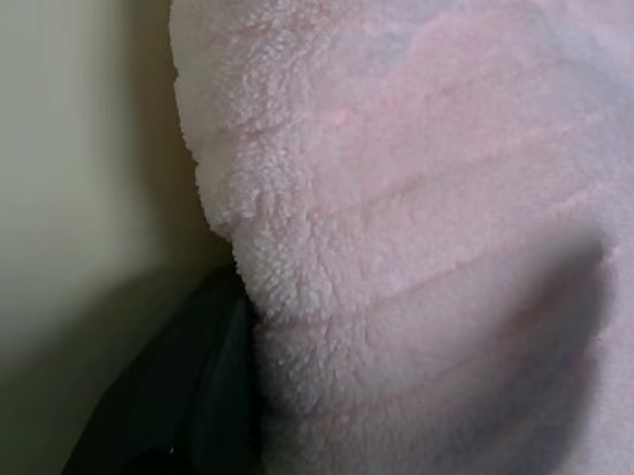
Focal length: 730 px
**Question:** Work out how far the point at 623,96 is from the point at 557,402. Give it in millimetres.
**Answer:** 68 millimetres

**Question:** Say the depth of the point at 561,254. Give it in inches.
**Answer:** 5 inches

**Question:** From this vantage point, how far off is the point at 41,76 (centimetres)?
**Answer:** 10 centimetres

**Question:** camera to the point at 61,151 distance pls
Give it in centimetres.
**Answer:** 10 centimetres

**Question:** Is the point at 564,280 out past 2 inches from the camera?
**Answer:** yep

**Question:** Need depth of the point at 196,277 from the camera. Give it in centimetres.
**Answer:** 12 centimetres

